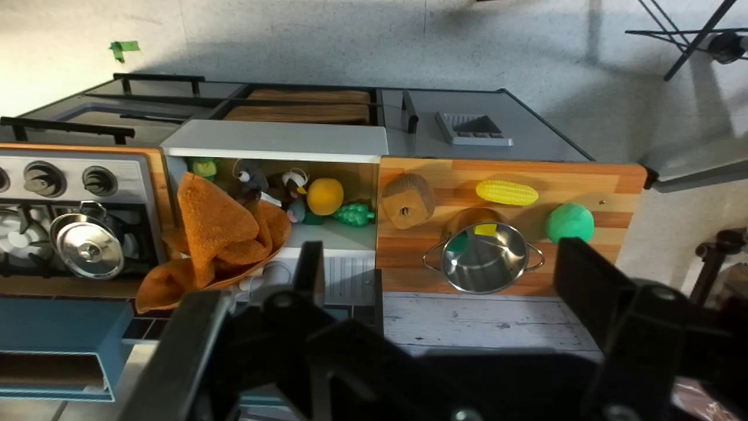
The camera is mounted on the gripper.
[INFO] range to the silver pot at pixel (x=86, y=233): 24.0 inches
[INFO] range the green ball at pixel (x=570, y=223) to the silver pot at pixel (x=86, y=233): 27.2 inches
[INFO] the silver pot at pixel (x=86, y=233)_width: 4.0 inches
